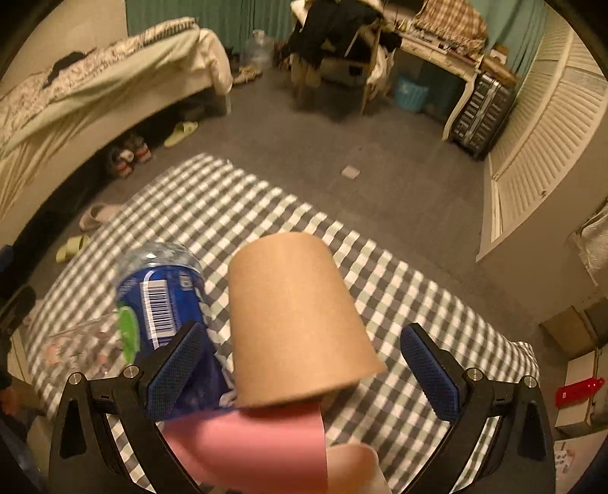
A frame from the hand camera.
The estimated width of the brown paper cup near <300, 342> is 6.5 cm.
The brown paper cup near <300, 342> sits 9.3 cm from the camera.
